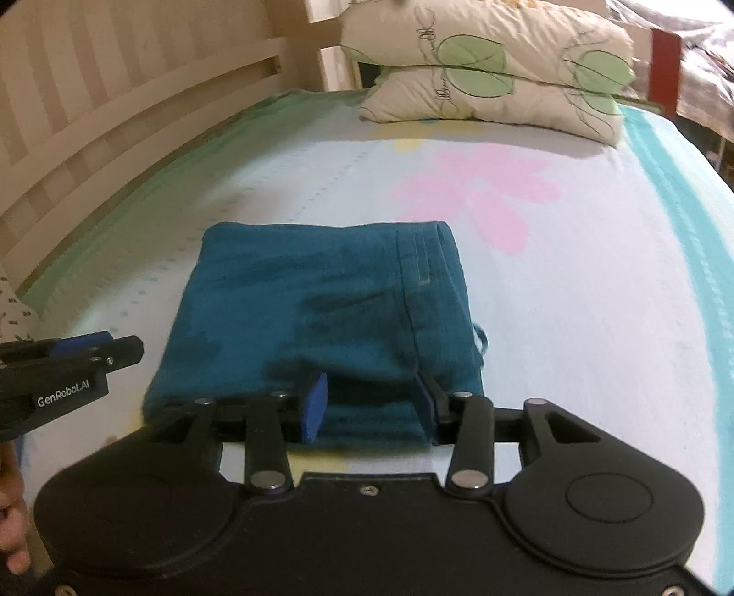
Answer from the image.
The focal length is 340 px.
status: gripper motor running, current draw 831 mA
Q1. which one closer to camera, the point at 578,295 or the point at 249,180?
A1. The point at 578,295

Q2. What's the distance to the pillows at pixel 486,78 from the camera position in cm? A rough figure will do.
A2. Approximately 53 cm

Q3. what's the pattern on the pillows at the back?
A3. They have green leaf shapes with dark curly lines on a cream background.

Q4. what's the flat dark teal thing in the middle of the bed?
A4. It's a folded piece of fabric, likely a garment.

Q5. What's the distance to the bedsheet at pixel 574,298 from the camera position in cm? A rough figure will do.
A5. Approximately 28 cm

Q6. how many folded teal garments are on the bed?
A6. Just one

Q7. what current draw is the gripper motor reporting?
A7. The gripper motor is reporting 831 mA.

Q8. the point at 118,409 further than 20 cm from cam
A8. Yes

